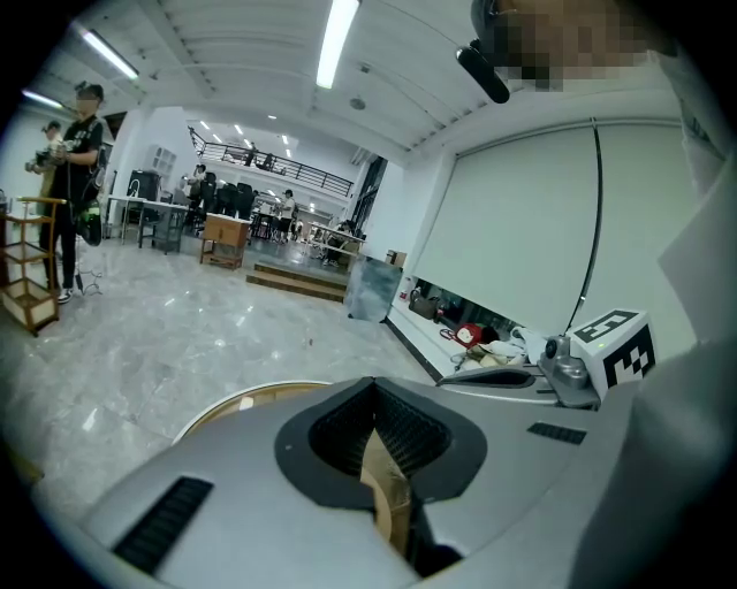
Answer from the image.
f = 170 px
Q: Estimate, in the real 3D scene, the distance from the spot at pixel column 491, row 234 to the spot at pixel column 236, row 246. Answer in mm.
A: 3095 mm.
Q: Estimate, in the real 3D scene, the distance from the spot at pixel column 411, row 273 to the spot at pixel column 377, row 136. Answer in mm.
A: 2480 mm.
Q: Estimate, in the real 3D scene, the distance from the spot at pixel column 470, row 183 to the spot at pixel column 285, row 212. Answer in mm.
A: 4314 mm.
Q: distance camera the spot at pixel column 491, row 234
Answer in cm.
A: 135.5 cm.
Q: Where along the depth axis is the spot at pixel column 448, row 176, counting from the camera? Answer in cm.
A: 191.2 cm.
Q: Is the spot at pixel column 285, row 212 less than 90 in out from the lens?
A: No.
